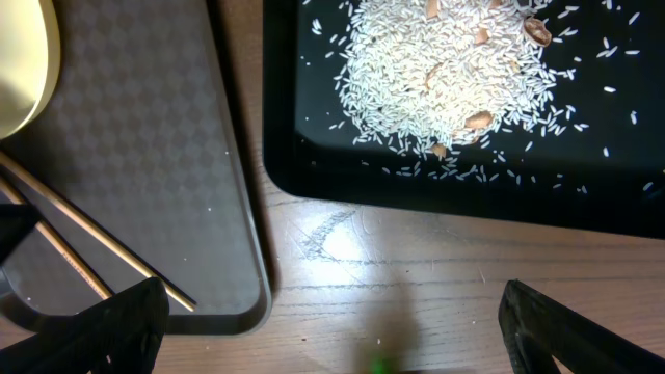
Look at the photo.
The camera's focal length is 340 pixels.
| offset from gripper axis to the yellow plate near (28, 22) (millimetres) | left: 220, then up: 78 |
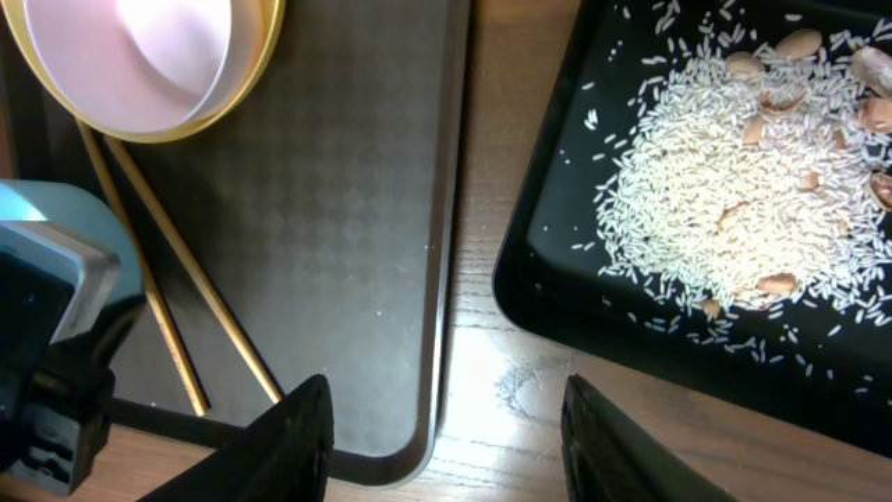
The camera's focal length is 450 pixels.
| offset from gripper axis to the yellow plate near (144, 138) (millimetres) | left: 161, then up: 25 |
